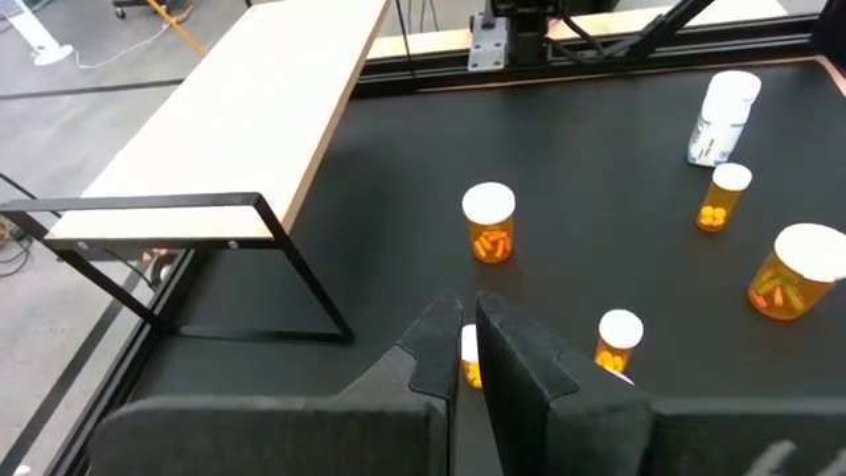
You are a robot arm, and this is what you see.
[request] If this image loads line by line from the bottom up, which of the white bottle at pixel [735, 85] or the white cap at pixel [489, 202] appears on screen first?
[reply] The white cap
[request] To move the white bottle at pixel [735, 85] onto the spot of the white cap at pixel [489, 202] by the shortest path, which way does it go in the image, right or left?
[reply] Left
[request] Suppose the wrist-camera picture is spun 180 degrees. Of the white cap at pixel [489, 202] or the white bottle at pixel [735, 85], which ends up closer to the image's bottom?
[reply] The white bottle
[request] Of the gripper's right or left sides in the wrist camera view, which one has the white cap at pixel [489, 202]?
[reply] Right
[request] To retreat from the white bottle at pixel [735, 85], should a gripper at the image's centre head left or right in the picture?
[reply] Left
